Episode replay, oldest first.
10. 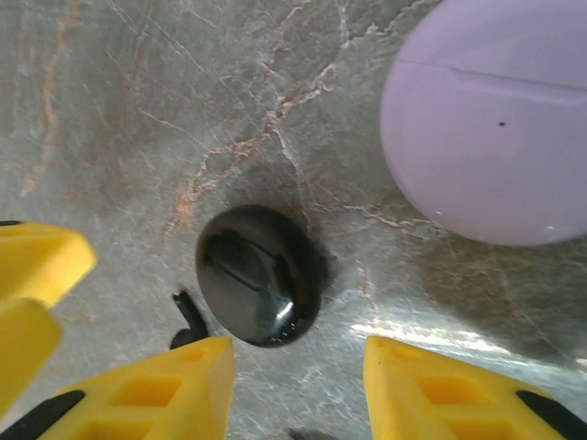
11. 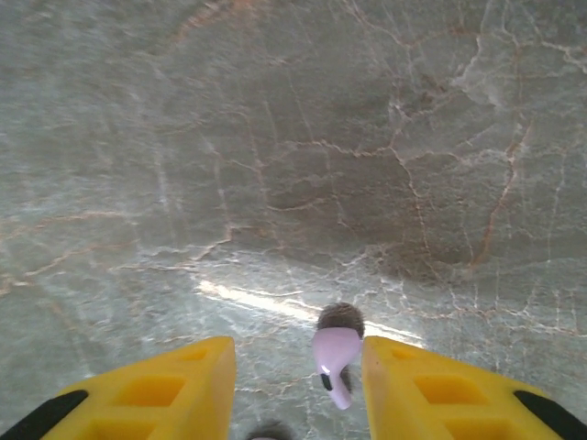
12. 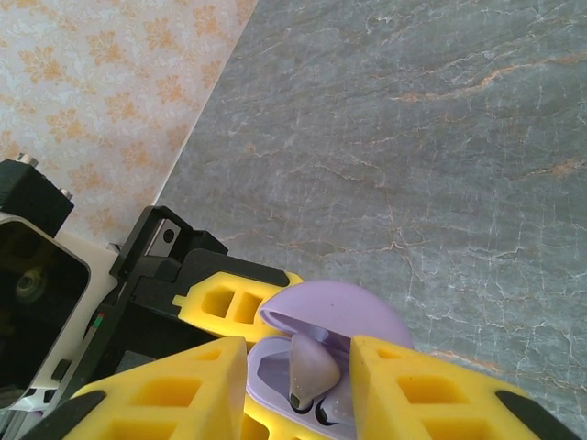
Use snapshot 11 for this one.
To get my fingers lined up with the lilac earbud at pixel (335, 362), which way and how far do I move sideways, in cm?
1.2 cm to the right
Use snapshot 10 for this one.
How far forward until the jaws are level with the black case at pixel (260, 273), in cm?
2.0 cm
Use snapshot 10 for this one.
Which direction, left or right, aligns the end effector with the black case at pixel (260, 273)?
left
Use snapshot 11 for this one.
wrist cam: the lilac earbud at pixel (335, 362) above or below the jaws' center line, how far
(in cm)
1.9 cm down
